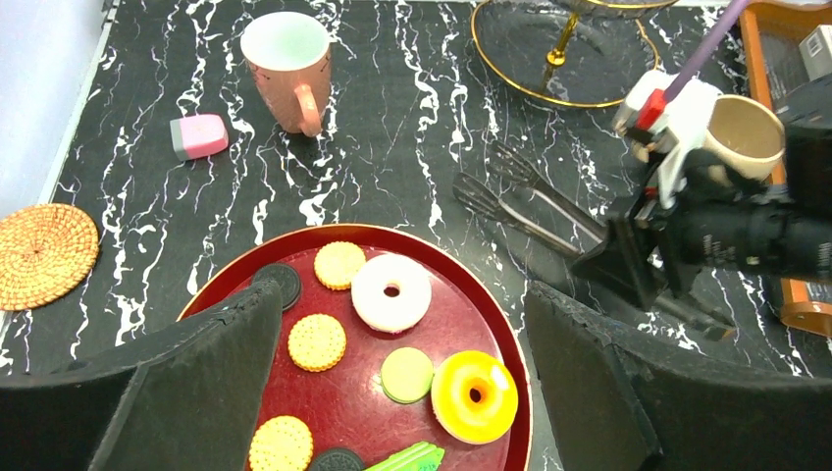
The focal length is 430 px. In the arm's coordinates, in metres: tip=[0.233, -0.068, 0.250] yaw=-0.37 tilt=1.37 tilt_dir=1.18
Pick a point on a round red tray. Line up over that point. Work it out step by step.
Round red tray: at (337, 399)
Going straight down, the gripper lands at: (380, 393)
Offset right in the image ~ -0.036 m
Offset up in the image ~ -0.006 m
Image right, in the arm's axes = (cos(yaw), sin(yaw)) = (cos(-0.37), sin(-0.37)) = (0.932, -0.362)
Image up, in the arm's axes = (-sin(yaw), cos(yaw)) = (0.362, 0.932)
Move = offset right * image right + offset up * image up = -0.036 * (0.932, -0.362) + (-0.006) * (0.362, 0.932) = (-0.036, 0.007) m
New position = tip + move = (0.233, -0.068) + (-0.036, 0.007) = (0.197, -0.061) m
Length of the move = sqrt((-0.036)**2 + 0.007**2) = 0.037 m
Lined up before the move (within 0.02 m)? 0.037 >= 0.02, so no
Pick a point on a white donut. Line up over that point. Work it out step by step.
White donut: at (390, 282)
Going straight down, the gripper lands at: (380, 393)
Offset right in the image ~ 0.006 m
Offset up in the image ~ 0.090 m
Image right, in the arm's axes = (cos(yaw), sin(yaw)) = (cos(-0.37), sin(-0.37)) = (0.932, -0.362)
Image up, in the arm's axes = (-sin(yaw), cos(yaw)) = (0.362, 0.932)
Move = offset right * image right + offset up * image up = 0.006 * (0.932, -0.362) + 0.090 * (0.362, 0.932) = (0.038, 0.082) m
New position = tip + move = (0.233, -0.068) + (0.038, 0.082) = (0.271, 0.014) m
Length of the move = sqrt(0.038**2 + 0.082**2) = 0.090 m
Lined up before the move (within 0.02 m)? 0.090 >= 0.02, so no
